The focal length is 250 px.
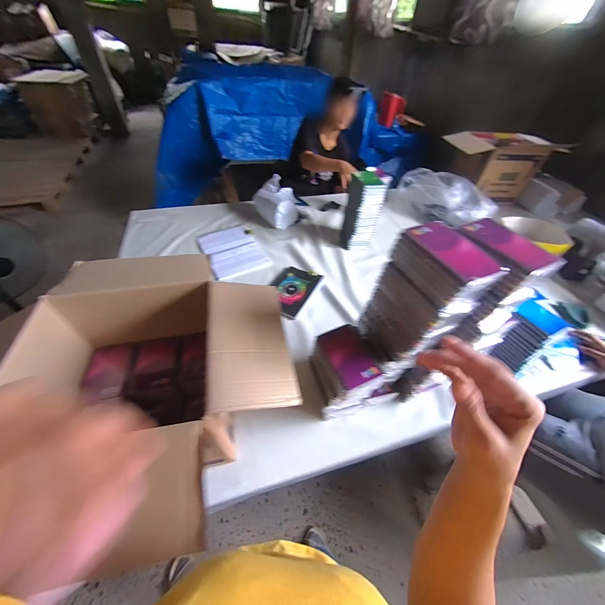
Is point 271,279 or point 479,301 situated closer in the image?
point 479,301

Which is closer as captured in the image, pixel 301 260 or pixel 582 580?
pixel 301 260

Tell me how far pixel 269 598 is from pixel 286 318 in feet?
2.261

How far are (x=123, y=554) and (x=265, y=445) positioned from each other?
339mm

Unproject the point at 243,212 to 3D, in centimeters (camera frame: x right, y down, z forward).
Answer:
(-33.3, -50.2, 142.5)

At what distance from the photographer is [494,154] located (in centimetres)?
141.3

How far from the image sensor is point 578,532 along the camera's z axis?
75.4 centimetres

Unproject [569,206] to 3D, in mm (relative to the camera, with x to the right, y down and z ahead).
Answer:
(1737, -625, 1657)

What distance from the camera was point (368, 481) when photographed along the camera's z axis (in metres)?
1.369

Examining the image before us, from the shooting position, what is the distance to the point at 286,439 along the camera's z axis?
612 millimetres

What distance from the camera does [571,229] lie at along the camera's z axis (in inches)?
53.34

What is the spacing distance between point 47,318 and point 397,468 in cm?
160.6

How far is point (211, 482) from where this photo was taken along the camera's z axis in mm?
544

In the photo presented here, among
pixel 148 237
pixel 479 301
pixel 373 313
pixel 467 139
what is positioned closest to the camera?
pixel 479 301

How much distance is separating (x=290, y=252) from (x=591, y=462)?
113.1 centimetres

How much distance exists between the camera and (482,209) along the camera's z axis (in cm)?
131.3

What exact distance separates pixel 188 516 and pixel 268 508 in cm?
122.4

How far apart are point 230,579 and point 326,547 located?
128.1 centimetres

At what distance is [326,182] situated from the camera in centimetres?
173.0

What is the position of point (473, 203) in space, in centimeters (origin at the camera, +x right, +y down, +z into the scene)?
(89.4, -51.8, 132.7)

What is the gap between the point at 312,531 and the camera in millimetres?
1181

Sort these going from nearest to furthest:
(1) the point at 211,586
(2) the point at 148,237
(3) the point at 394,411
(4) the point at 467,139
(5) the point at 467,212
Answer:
1. (1) the point at 211,586
2. (3) the point at 394,411
3. (2) the point at 148,237
4. (5) the point at 467,212
5. (4) the point at 467,139

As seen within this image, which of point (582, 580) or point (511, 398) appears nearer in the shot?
point (511, 398)
